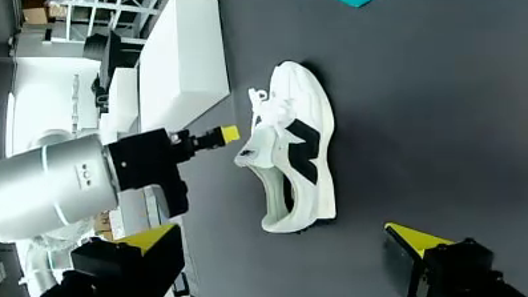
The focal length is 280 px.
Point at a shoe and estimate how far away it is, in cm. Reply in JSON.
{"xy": [291, 117], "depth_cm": 45.1}
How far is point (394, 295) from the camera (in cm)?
36.7
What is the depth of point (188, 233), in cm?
96.1
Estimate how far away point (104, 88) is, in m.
3.090
